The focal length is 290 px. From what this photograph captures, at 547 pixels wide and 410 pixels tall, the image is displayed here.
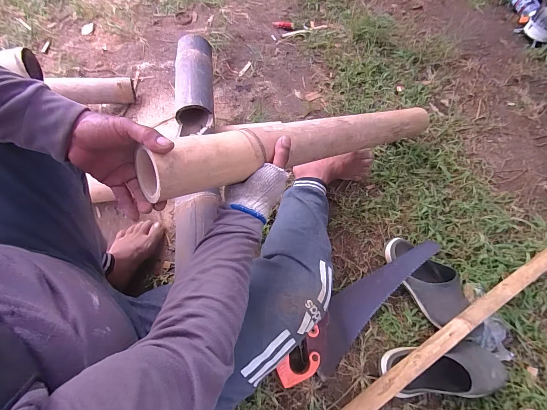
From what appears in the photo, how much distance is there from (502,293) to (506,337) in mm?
135

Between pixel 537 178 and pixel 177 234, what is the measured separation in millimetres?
1024

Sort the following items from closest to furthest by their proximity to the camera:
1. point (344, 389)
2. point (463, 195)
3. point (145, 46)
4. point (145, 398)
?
point (145, 398), point (344, 389), point (463, 195), point (145, 46)

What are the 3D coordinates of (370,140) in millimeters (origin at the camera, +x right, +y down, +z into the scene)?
(216, -143, 647)

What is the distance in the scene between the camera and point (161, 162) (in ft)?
1.09

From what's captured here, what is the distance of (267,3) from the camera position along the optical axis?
132.0 centimetres

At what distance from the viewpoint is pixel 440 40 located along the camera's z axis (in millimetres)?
1167

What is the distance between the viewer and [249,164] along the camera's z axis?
417 mm

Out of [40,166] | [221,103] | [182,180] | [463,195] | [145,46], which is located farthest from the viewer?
[145,46]

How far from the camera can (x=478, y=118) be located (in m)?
0.97

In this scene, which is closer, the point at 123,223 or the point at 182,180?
the point at 182,180

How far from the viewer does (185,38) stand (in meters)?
0.80

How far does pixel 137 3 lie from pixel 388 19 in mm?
1077

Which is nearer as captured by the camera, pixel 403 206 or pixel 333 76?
pixel 403 206

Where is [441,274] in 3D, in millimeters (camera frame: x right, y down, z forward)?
(383, 158, 664)

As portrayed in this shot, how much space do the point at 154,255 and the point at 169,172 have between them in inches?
15.85

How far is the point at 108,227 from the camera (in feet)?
2.38

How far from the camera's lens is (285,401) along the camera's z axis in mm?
565

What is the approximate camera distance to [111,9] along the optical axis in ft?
4.02

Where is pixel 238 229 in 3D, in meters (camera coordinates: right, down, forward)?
(-0.046, 0.032, 0.389)

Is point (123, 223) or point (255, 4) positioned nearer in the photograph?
point (123, 223)

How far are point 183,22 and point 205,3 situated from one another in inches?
6.11

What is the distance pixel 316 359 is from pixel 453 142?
77.8cm
